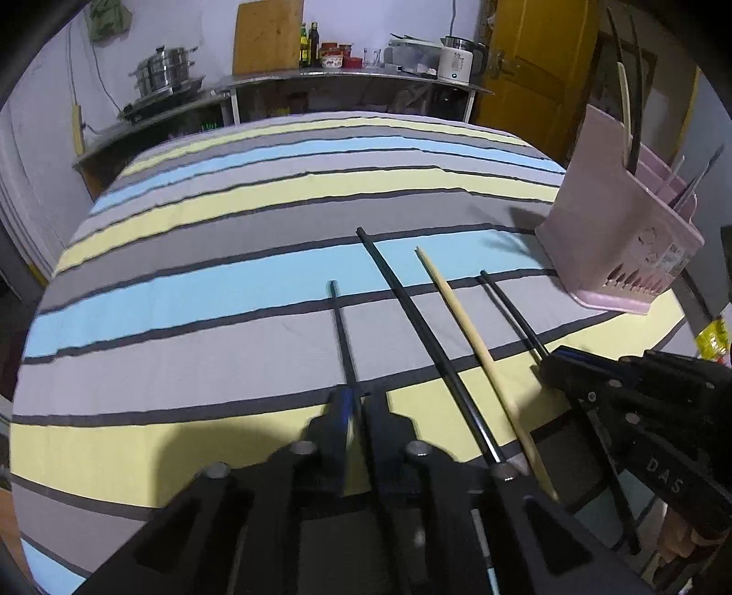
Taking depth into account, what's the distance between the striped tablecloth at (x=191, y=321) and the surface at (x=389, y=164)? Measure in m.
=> 0.237 m.
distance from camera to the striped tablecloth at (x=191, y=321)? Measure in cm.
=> 14.3 cm.
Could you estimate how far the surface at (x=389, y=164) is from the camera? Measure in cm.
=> 26.0 cm.
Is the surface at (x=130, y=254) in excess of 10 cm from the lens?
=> Yes.
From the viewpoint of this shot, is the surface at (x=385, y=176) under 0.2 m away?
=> No.
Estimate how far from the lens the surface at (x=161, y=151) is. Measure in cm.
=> 30.5 cm.
